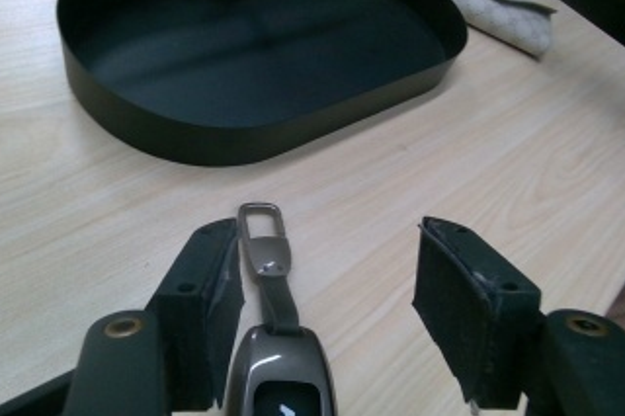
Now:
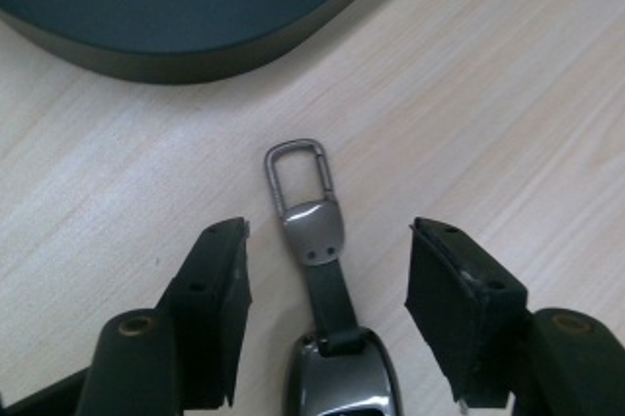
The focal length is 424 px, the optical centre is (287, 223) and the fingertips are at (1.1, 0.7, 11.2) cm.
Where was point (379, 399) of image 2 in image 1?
[314, 375]
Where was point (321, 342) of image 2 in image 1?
[268, 326]
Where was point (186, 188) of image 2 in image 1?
[180, 221]
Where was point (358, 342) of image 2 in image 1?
[298, 332]
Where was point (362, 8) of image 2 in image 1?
[311, 148]
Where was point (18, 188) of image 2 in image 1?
[61, 200]
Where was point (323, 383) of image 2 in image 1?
[266, 356]
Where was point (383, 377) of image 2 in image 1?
[318, 362]
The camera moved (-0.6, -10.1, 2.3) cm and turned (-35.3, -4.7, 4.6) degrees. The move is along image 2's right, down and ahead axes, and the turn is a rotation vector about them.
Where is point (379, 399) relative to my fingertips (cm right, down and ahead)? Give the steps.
Match in image 1: (314, 375)
Lens distortion: small
Without the rotation = (314, 375) rotated by (35.3, 4.7, -4.6) degrees = (351, 101)
Disparity in y = 101 − 399 = -298 px
Pixels from centre = 101 − 223 = -122 px
Depth = (focal length × move down − pixels from centre × move ahead) / disparity = (424 × (-10.1) − (-122) × 2.3) / (-298) = (-4282.4 − (-280.6)) / (-298) = -4001.8 / (-298) = 13.4 cm
Right of the camera = (x − centre x) × depth / focal length = (379 − 287) × 13.4 / 424 = 2.9 cm
Down from the camera = (y − centre y) × depth / focal length = (399 − 223) × 13.4 / 424 = 5.6 cm
From the fingertips = (right, down, depth) − fingertips = (2.9, 5.6, 13.4) − (1.1, 0.7, 11.2) = (1.8, 4.9, 2.2) cm
Between the fingers? no
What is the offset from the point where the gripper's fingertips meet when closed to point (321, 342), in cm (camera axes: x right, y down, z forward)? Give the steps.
Match in image 1: (268, 326)
Lens distortion: small
Without the rotation = (268, 326) rotated by (35.3, 4.7, -4.6) degrees = (301, 55)
Disparity in y = 55 − 342 = -287 px
Pixels from centre = 55 − 223 = -168 px
Depth = (focal length × move down − pixels from centre × move ahead) / disparity = (424 × (-10.1) − (-168) × 2.3) / (-287) = (-4282.4 − (-386.4)) / (-287) = -3896 / (-287) = 13.6 cm
Right of the camera = (x − centre x) × depth / focal length = (321 − 287) × 13.6 / 424 = 1.1 cm
Down from the camera = (y − centre y) × depth / focal length = (342 − 223) × 13.6 / 424 = 3.8 cm
From the fingertips = (right, down, depth) − fingertips = (1.1, 3.8, 13.6) − (1.1, 0.7, 11.2) = (0.0, 3.1, 2.4) cm
Between the fingers? no
